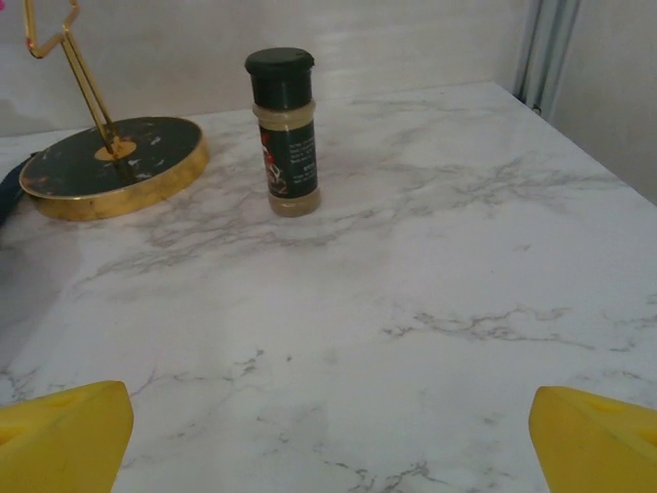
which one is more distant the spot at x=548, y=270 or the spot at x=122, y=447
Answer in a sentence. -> The spot at x=548, y=270 lies farther out.
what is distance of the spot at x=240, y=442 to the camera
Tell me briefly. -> Depth: 7 inches.
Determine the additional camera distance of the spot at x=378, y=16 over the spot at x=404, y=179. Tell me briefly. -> 3 inches more distance.
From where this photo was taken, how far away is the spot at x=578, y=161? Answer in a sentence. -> I'd estimate 13 inches.
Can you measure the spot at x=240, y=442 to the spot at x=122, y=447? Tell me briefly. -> Roughly 3 inches in a straight line.
